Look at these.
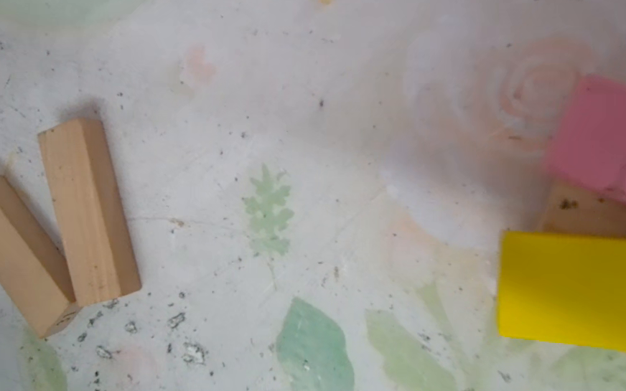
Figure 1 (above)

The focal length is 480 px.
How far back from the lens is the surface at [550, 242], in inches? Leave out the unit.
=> 5.7
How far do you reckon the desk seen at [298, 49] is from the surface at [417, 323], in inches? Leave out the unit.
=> 4.4
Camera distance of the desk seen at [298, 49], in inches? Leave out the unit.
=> 7.7
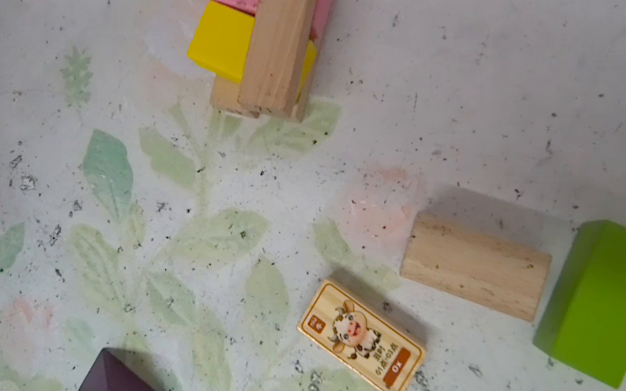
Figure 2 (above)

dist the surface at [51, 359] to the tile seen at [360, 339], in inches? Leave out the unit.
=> 7.3
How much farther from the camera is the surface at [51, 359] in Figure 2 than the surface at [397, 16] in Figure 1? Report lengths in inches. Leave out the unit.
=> 3.8
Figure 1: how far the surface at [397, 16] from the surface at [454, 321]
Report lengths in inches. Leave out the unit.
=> 4.3
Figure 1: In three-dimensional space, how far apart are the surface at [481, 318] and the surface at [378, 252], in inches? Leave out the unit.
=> 1.7
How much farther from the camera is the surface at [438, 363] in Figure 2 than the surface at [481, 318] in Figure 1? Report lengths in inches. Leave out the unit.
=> 2.5
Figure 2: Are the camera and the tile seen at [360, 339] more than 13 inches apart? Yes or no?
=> No
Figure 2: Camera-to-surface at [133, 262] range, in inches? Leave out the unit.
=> 10.9
